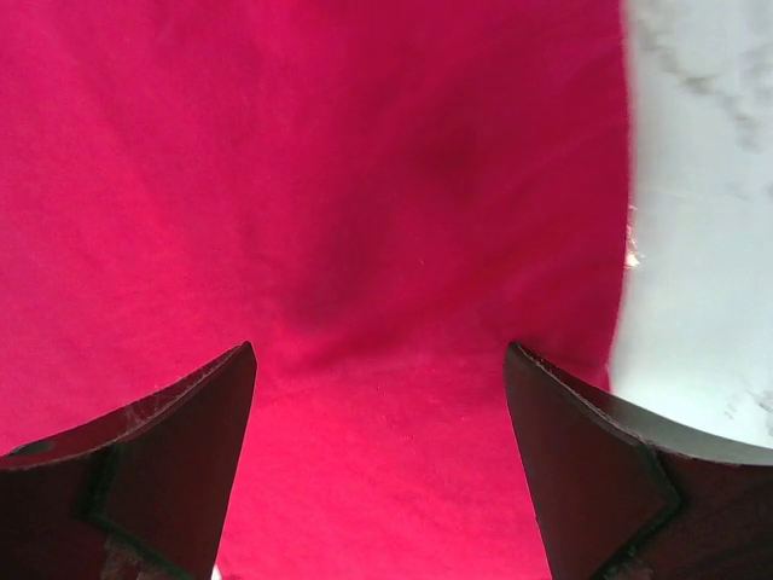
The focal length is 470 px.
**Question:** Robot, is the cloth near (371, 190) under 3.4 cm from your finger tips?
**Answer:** no

